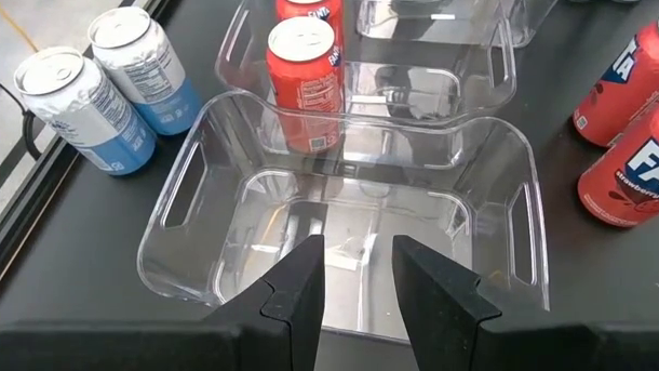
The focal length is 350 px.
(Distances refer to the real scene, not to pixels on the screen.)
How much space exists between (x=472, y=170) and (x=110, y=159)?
350mm

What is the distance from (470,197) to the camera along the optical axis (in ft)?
1.11

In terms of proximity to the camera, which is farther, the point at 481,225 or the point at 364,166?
the point at 364,166

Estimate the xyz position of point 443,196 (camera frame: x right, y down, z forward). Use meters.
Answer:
(0.115, 0.011, 0.352)

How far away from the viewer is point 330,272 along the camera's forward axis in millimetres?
321

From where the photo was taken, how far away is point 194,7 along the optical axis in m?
0.53

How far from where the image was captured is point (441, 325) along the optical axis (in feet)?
0.23

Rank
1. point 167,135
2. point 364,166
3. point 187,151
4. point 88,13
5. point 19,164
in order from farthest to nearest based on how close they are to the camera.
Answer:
point 88,13, point 19,164, point 167,135, point 364,166, point 187,151

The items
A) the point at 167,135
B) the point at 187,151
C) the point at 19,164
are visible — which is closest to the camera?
the point at 187,151

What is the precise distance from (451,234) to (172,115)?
311 millimetres

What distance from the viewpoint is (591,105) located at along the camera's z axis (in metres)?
0.35

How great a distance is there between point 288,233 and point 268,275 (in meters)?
0.27

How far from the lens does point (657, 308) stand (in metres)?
0.29

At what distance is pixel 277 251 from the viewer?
1.095ft

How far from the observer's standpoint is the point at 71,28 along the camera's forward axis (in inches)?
72.43

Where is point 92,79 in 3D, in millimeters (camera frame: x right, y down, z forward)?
(-199, -89, 293)

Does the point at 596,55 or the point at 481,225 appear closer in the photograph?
the point at 481,225

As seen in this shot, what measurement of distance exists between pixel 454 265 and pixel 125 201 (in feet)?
1.24

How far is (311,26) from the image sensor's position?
0.29 m

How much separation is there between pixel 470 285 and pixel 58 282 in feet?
1.29

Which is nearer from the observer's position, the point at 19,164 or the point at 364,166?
the point at 364,166

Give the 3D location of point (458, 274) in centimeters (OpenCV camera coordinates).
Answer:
(2.8, 1.9, 7.5)

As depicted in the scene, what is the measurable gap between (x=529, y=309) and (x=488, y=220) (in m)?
0.27
